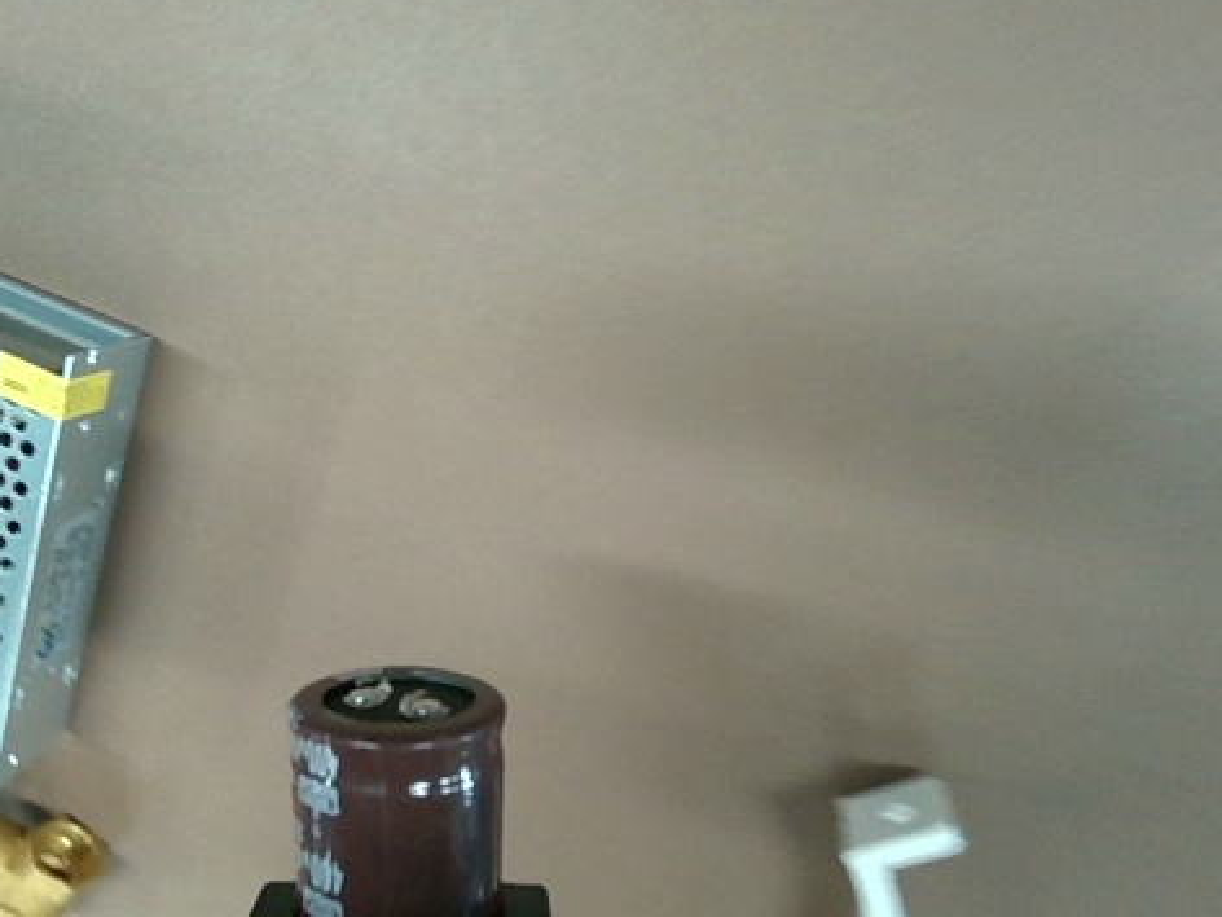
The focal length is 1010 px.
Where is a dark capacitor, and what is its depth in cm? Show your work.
Location: (397, 900)
Edges: (301, 904), (500, 904)
Size in the image = 500 - 301 = 199 px
True size: about 2.8 cm
Depth = focal length * true size / size in the image = 1010 * 2.8 / 199 = 14.2 cm
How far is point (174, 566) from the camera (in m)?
0.28
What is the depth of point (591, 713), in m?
0.28
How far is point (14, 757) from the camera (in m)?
0.28
